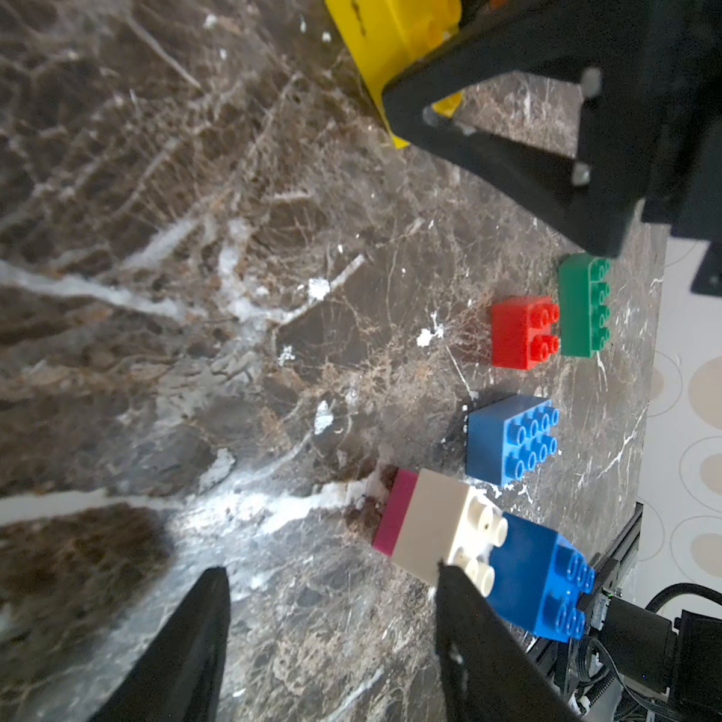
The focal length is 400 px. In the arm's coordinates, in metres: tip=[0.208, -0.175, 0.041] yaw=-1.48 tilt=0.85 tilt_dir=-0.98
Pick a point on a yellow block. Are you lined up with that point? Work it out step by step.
Yellow block: at (393, 31)
Going straight down, the gripper lands at: (251, 536)
Offset right in the image ≈ 0.041 m
Offset up in the image ≈ 0.138 m
Image right, in the arm's axes = (cos(yaw), sin(yaw)) = (cos(-1.48), sin(-1.48)) = (0.091, -0.996)
Image up, in the arm's axes = (-sin(yaw), cos(yaw)) = (0.996, 0.091)
Move = offset right × image right + offset up × image up = 0.041 × (0.091, -0.996) + 0.138 × (0.996, 0.091) = (0.141, -0.028) m
Target = tip + move = (0.208, -0.175) + (0.141, -0.028) = (0.349, -0.203) m
Distance to move = √(0.141² + (-0.028)²) = 0.144 m
Lined up (within 0.02 m)? 0.144 ≥ 0.02, so no
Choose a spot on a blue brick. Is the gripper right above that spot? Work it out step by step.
Blue brick: at (542, 570)
Going straight down, the gripper lands at: (251, 536)
Offset right in the image ≈ 0.078 m
Offset up in the image ≈ -0.021 m
Image right, in the arm's axes = (cos(yaw), sin(yaw)) = (cos(-1.48), sin(-1.48)) = (0.091, -0.996)
Image up, in the arm's axes = (-sin(yaw), cos(yaw)) = (0.996, 0.091)
Move = offset right × image right + offset up × image up = 0.078 × (0.091, -0.996) + (-0.021) × (0.996, 0.091) = (-0.014, -0.080) m
Target = tip + move = (0.208, -0.175) + (-0.014, -0.080) = (0.194, -0.255) m
Distance to move = √((-0.014)² + (-0.080)²) = 0.081 m
Lined up (within 0.02 m)? 0.081 ≥ 0.02, so no
